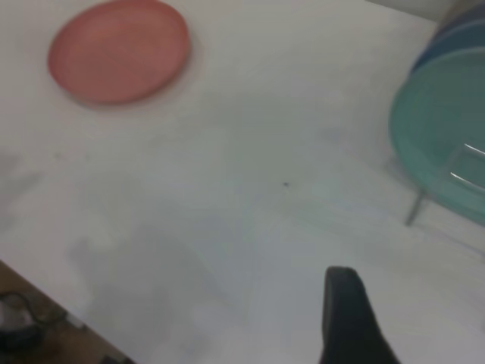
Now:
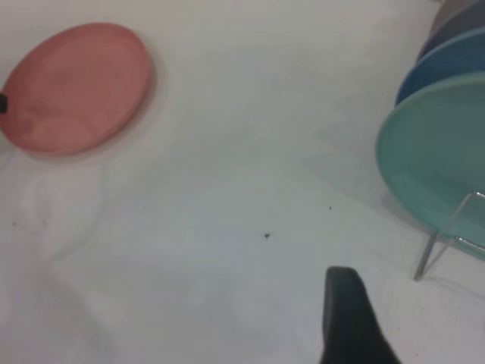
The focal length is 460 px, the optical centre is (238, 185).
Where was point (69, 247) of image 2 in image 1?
[108, 179]
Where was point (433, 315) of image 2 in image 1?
[418, 252]
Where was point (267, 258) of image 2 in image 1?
[284, 201]
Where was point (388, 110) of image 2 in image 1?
[391, 98]
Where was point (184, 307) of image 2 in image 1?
[211, 233]
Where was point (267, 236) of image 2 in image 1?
[285, 185]
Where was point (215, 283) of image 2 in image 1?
[239, 217]
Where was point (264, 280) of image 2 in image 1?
[281, 218]
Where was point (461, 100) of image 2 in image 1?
[465, 69]
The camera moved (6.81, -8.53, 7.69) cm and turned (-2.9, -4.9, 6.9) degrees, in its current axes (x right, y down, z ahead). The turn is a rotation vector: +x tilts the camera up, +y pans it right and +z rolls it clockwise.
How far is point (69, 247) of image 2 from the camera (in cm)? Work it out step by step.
In image 1: (108, 179)
Lens distortion: small
With the camera's turn undone = (108, 179) rotated by (2.9, 4.9, -6.9) degrees = (148, 169)
Shift in x = 148 - 69 = 79 px
Pixels from centre = 148 - 238 = -90 px
Depth = (focal length * move right - pixels from centre * move ahead) / shift = (460 * 6.81 - (-90) * 7.69) / 79 = (3132.6 - (-692.1)) / 79 = 3824.7 / 79 = 48.4 cm
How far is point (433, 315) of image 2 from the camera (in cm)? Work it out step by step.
In image 1: (418, 252)
Lens distortion: small
With the camera's turn undone = (418, 252) rotated by (2.9, 4.9, -6.9) degrees = (470, 205)
Shift in y = 205 - 315 = -110 px
Pixels from centre = 205 - 185 = 20 px
Depth = (focal length * move down - pixels from centre * move ahead) / shift = (460 * (-8.53) - 20 * 7.69) / (-110) = (-3923.8 - 153.8) / (-110) = -4077.6 / (-110) = 37.1 cm
